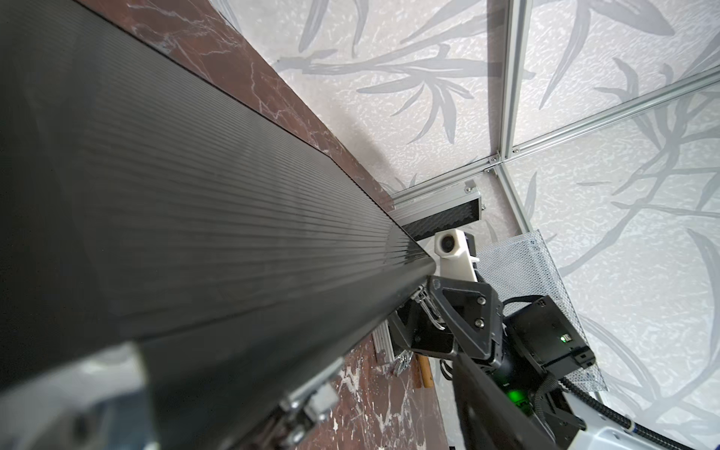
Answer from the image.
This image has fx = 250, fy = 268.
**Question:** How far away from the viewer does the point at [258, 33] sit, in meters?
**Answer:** 0.394 meters

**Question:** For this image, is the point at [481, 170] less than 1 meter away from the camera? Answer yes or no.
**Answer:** Yes

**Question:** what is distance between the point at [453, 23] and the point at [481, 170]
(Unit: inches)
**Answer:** 19.3 inches

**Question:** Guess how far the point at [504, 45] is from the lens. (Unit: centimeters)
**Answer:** 48.1 centimeters

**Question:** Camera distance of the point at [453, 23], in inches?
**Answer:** 17.2 inches

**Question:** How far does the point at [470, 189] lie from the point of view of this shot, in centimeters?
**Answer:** 41.9 centimeters

